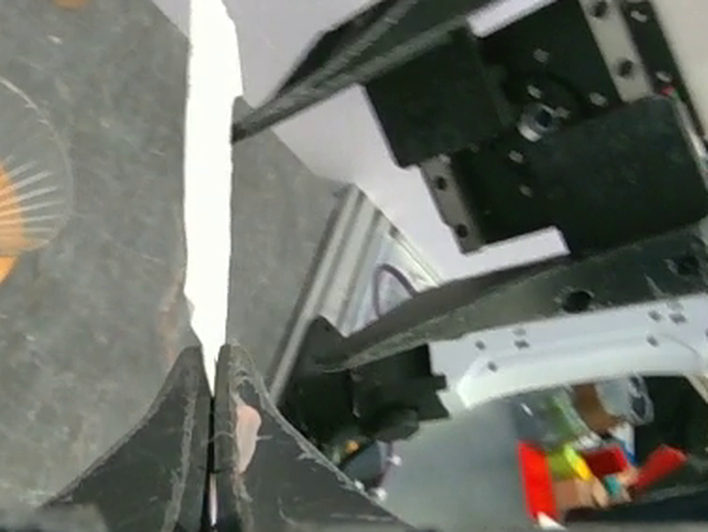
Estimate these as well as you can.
<question>Give me the depth of the surface at [637, 514]. (in cm) Format: JSON</question>
<answer>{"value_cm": 98.9}</answer>
<question>Depth of the surface at [323, 111] from the viewer, in cm? Format: JSON</question>
<answer>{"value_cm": 87.0}</answer>
<question>Distance between the surface at [246, 294] and the surface at [637, 514] please
(in cm) Format: JSON</question>
<answer>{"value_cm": 55.0}</answer>
<question>How far does the camera sit from the surface at [628, 514], in cm? Format: JSON</question>
<answer>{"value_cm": 99.4}</answer>
<question>In the actual world, the surface at [323, 111] is how far from the surface at [658, 215], in cm? Format: JSON</question>
<answer>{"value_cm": 62.9}</answer>
